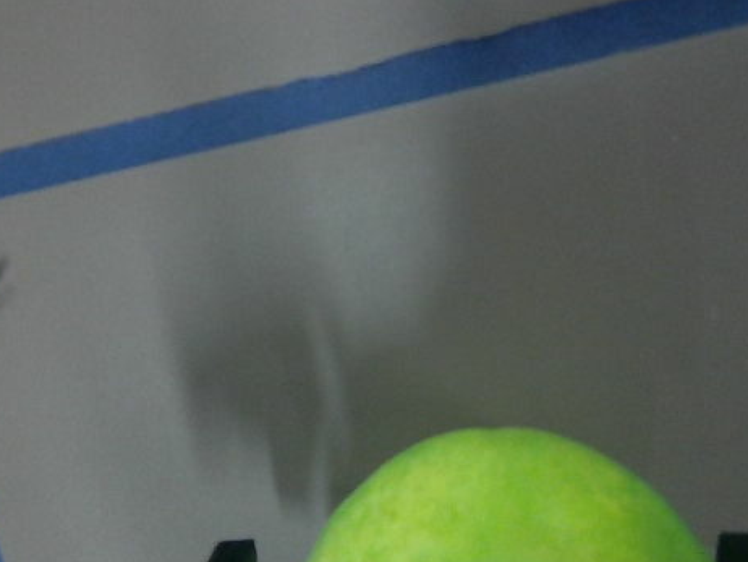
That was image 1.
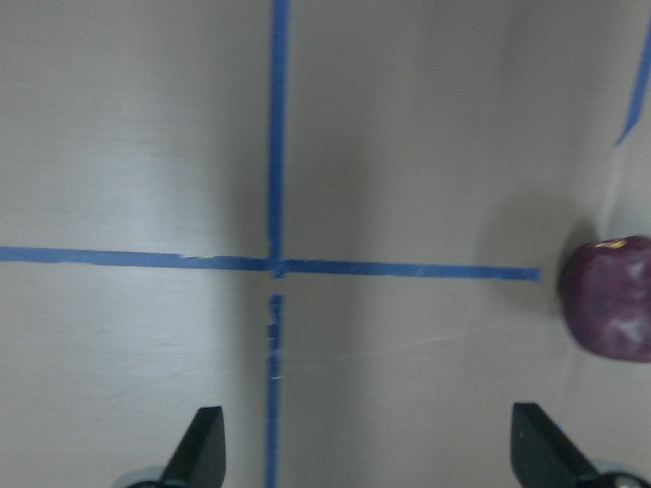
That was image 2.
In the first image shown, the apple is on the right.
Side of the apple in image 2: right.
